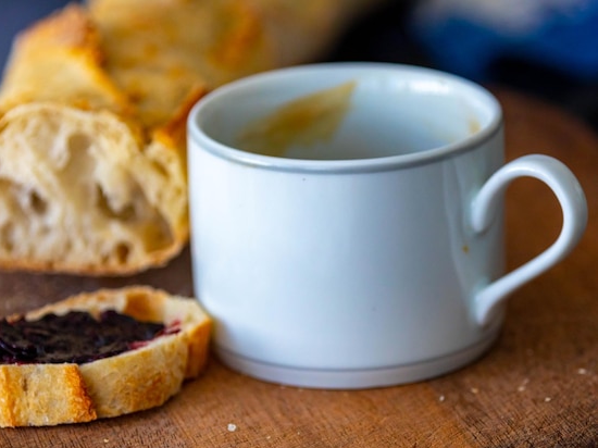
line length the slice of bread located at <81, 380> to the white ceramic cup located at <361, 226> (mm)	82
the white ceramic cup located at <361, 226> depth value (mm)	374
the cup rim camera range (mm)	369
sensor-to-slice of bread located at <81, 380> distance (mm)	369
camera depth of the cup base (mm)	389
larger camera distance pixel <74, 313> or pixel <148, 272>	pixel <148, 272>
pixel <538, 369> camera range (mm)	396
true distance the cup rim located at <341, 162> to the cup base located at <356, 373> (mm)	59
